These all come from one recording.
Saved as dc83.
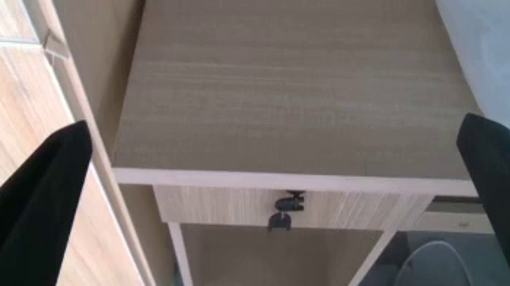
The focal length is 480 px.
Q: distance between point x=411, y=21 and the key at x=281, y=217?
27.4cm
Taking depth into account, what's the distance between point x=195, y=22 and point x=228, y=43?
4.9cm
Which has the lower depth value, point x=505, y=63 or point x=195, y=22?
point x=505, y=63
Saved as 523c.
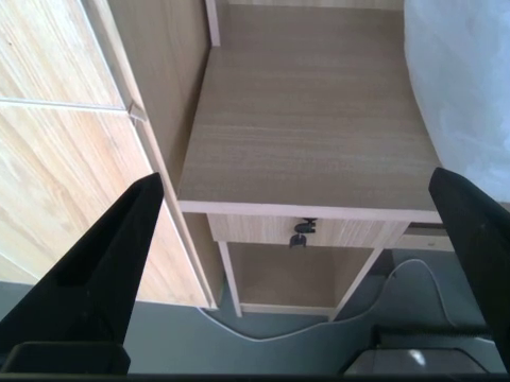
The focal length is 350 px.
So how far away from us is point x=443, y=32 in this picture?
40.7cm
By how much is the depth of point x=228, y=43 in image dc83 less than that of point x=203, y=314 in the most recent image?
51.3cm
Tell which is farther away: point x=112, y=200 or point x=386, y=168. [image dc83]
point x=112, y=200
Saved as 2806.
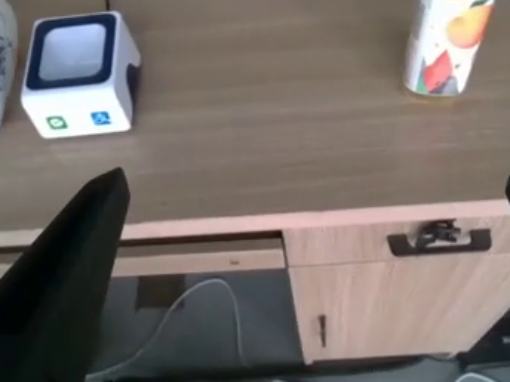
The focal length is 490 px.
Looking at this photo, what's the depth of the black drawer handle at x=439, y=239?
47.2cm
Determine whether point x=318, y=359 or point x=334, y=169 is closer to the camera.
point x=334, y=169
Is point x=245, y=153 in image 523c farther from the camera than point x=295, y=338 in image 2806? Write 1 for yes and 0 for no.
0
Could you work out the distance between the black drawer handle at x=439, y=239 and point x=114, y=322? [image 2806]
86.6cm
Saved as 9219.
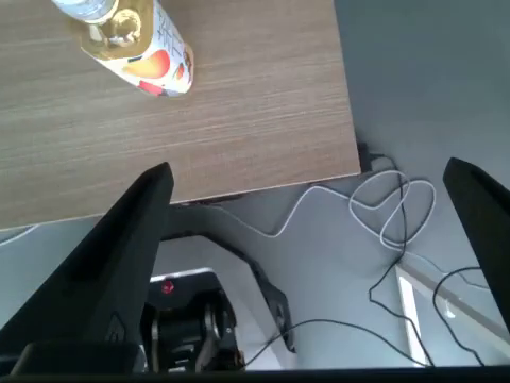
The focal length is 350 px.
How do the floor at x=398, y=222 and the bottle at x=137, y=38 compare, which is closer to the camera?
the bottle
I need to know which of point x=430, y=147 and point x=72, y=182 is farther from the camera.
point x=430, y=147
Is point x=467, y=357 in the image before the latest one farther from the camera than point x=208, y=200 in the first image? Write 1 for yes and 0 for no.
1
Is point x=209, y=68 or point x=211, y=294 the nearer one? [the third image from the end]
point x=209, y=68
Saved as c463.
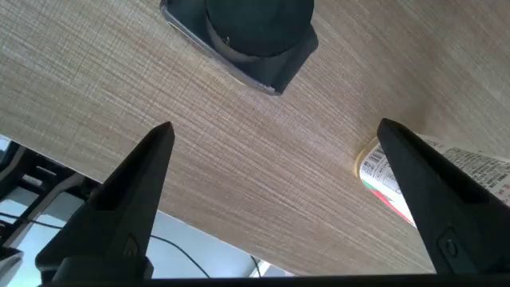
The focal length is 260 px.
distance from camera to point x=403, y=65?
22.0cm
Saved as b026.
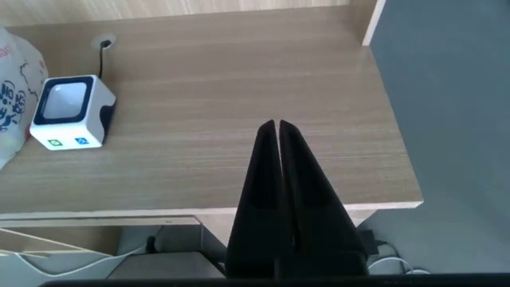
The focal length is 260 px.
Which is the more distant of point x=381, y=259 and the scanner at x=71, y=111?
point x=381, y=259
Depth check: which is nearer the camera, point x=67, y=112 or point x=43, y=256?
point x=67, y=112
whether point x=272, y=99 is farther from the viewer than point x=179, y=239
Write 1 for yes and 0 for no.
0
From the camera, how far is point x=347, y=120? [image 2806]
48.1cm
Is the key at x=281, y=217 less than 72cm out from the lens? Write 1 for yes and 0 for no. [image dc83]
1
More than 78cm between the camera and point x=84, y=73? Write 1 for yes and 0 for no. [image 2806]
0
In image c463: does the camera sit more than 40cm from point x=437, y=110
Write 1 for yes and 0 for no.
0
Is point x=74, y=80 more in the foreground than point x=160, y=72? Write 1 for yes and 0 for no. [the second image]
1
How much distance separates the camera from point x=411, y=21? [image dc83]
56.6cm
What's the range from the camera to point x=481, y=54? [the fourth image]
107.4cm
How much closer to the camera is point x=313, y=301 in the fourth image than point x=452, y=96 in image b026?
26.8cm
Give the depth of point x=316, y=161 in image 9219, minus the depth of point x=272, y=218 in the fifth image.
14.9cm
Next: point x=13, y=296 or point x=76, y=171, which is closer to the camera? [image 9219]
point x=76, y=171
